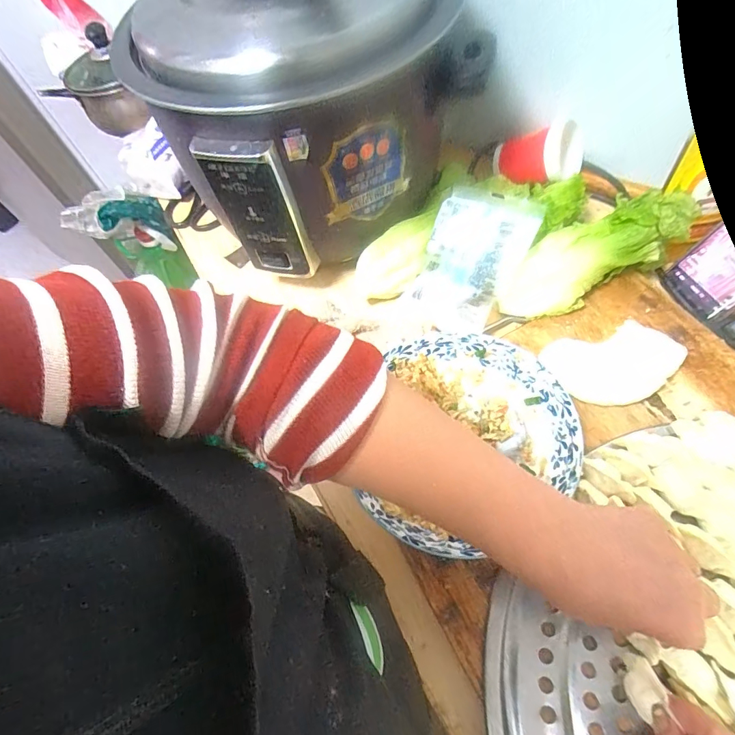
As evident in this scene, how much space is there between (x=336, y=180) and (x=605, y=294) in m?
0.308

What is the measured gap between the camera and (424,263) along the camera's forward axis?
501 mm

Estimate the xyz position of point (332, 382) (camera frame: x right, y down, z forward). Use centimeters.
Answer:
(-1.8, 0.8, 22.5)

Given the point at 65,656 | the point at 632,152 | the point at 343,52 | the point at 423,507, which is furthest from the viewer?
the point at 632,152

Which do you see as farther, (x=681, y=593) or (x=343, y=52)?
(x=343, y=52)

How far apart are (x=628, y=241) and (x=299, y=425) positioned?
399 mm

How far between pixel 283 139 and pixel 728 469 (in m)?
0.457

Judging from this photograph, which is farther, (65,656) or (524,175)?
(524,175)

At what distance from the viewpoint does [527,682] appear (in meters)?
0.319

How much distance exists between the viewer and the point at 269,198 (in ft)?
1.397

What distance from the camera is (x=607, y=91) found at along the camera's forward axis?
49.4 centimetres

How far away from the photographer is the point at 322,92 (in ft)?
1.145

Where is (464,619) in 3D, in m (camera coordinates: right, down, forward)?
(0.076, 0.197, 0.347)

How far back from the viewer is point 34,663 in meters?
0.120

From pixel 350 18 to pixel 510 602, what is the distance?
18.95 inches

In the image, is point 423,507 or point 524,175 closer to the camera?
point 423,507

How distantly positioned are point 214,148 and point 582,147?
43.6 centimetres

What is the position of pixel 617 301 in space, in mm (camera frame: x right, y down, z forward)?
(267, -70, 473)

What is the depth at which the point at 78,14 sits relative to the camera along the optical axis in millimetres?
727

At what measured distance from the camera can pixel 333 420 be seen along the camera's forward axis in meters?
0.224

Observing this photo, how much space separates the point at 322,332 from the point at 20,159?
1.388 m

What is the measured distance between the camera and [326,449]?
0.228m

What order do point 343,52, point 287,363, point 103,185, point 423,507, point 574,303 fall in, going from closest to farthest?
point 287,363 → point 423,507 → point 343,52 → point 574,303 → point 103,185
